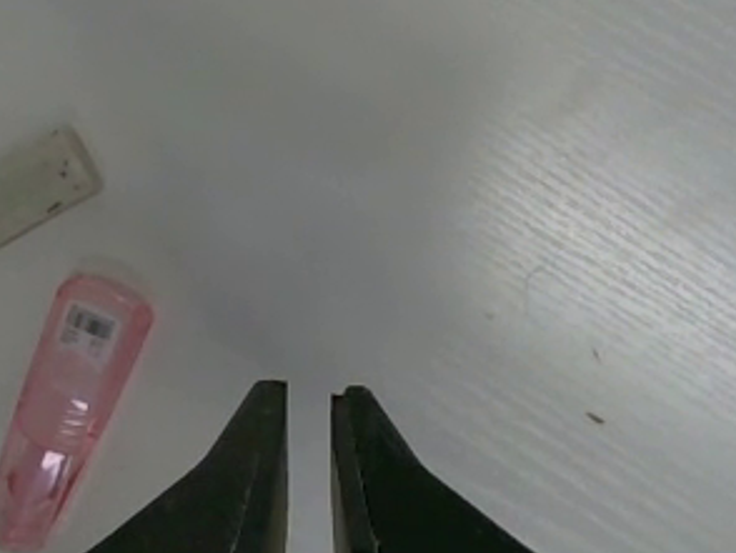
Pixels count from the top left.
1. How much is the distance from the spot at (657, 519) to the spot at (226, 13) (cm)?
It's about 18.2 cm.
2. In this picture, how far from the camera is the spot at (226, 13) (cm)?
It's about 26.5 cm away.
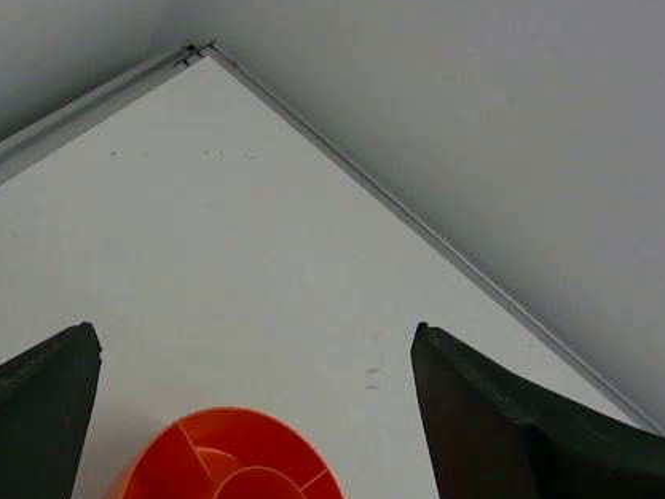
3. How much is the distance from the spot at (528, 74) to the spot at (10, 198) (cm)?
It's about 53.3 cm.
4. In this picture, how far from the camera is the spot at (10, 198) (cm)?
It's about 47.9 cm away.
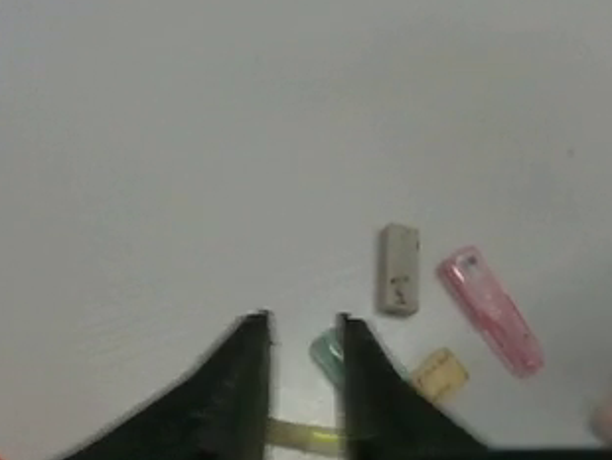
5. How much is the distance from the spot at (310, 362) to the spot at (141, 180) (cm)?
It's about 13.9 cm.
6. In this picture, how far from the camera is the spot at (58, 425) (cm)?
It's about 10.0 cm away.
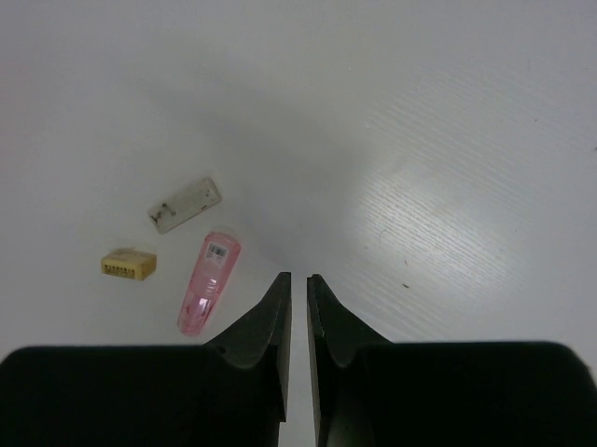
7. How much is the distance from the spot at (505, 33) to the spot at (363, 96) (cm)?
It's about 10.2 cm.
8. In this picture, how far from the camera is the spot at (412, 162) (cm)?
It's about 26.0 cm away.
